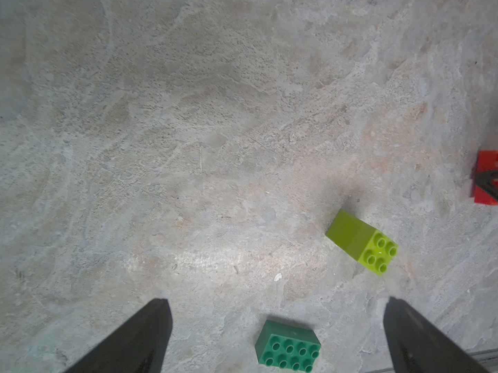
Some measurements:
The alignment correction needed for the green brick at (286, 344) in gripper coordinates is 1 centimetre to the right and 15 centimetres down.
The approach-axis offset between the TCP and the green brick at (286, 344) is 7 centimetres.
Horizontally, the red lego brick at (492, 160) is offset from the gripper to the right.
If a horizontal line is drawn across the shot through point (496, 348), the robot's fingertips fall above it.
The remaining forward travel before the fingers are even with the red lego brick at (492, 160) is 20 centimetres.
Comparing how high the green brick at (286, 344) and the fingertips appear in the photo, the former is lower.
